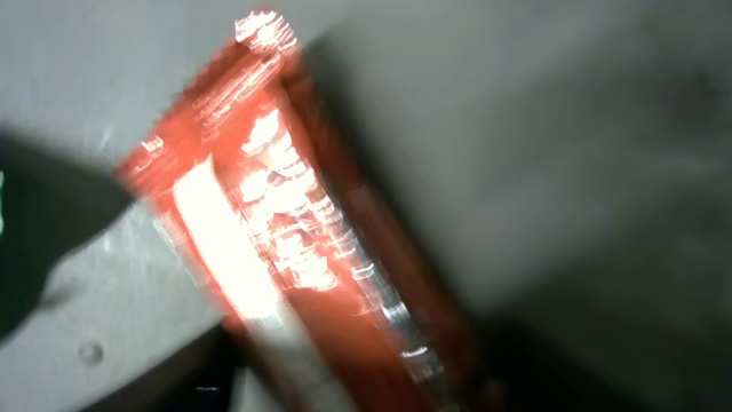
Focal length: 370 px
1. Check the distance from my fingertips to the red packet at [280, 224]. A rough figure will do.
4 centimetres
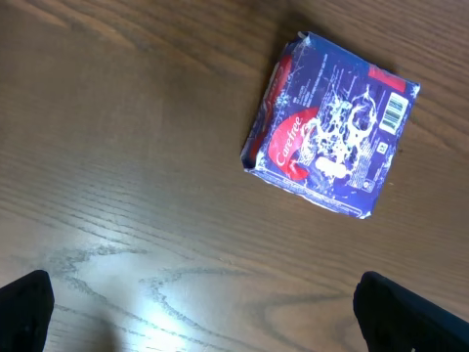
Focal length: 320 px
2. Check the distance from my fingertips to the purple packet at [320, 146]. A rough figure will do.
20 centimetres
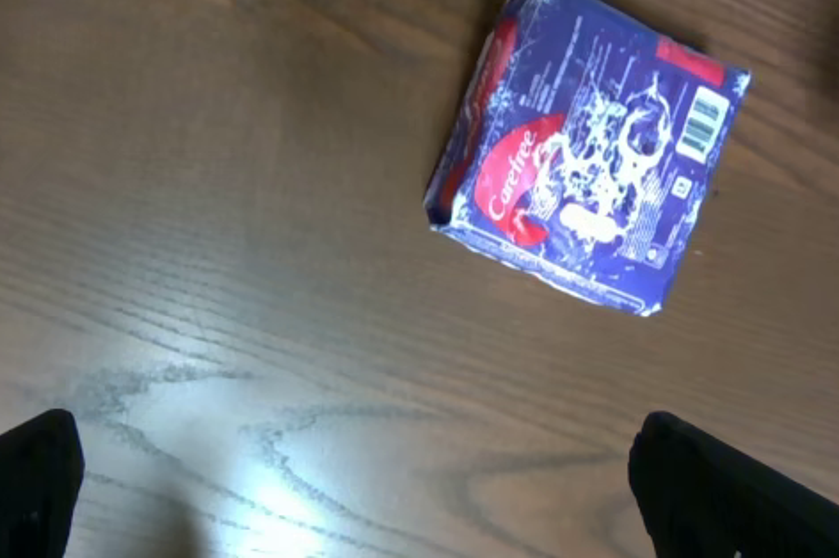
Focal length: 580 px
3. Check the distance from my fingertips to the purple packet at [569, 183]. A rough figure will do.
20 centimetres
